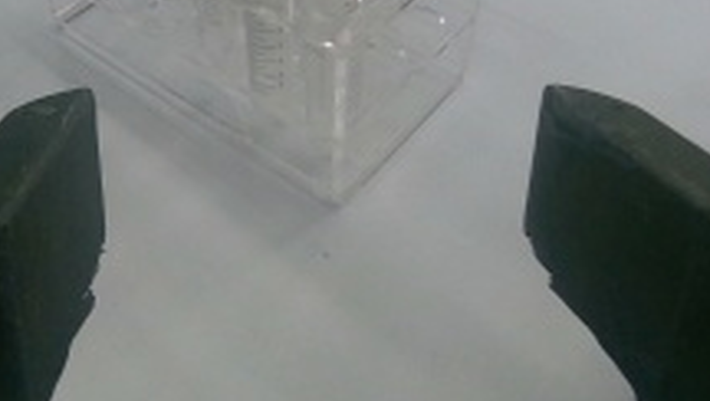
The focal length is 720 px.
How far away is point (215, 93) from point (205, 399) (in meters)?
0.11

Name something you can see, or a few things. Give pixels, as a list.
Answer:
- small clear rack (402,60)

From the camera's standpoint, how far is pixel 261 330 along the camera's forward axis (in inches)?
8.49

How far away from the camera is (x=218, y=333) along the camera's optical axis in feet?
0.70

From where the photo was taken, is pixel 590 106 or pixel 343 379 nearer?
pixel 590 106

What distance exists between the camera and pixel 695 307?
0.260ft

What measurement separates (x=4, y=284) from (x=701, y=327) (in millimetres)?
71

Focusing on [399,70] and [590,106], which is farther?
[399,70]

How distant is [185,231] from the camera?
234 mm

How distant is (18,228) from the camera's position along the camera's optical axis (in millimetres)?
69

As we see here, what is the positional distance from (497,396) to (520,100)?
11.7 centimetres

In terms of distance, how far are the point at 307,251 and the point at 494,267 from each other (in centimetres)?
5.9

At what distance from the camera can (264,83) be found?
0.747 feet

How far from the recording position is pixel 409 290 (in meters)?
0.23

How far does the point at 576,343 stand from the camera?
0.723 feet

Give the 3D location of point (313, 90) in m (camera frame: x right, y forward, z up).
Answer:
(-0.013, 0.211, 0.033)

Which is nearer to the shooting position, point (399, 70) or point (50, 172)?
point (50, 172)

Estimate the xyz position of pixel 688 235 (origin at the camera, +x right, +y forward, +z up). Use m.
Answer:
(0.034, 0.078, -0.003)
